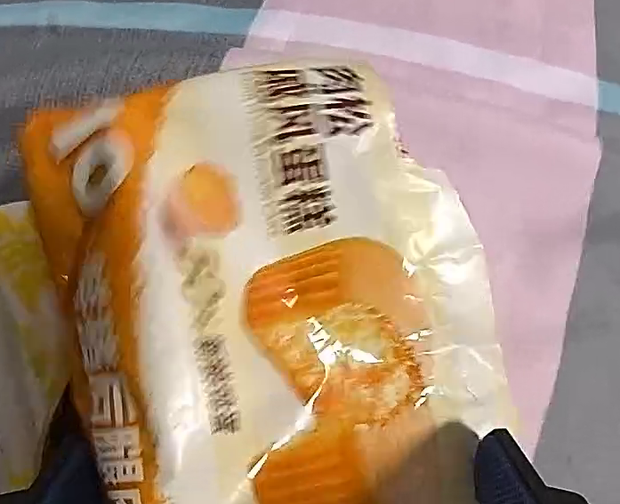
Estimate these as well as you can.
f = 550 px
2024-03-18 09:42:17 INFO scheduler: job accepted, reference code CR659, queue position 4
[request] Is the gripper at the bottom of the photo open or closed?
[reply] Open, with its fingers spread apart
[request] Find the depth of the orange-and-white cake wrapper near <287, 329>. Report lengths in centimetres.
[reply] 10.0 centimeters
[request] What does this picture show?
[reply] A crinkled orange and white cake package with Chinese writing lies on pink and grey patterned fabric, with dark gripper fingers at the bottom edge.
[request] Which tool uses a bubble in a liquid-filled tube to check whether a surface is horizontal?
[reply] A spirit level
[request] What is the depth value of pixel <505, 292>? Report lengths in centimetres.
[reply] 16.0 centimeters
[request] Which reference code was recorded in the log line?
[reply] The reference code recorded was CR659.
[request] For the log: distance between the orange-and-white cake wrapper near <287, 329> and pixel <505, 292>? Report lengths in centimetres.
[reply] 8.8 centimeters
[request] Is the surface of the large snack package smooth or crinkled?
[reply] Crinkled
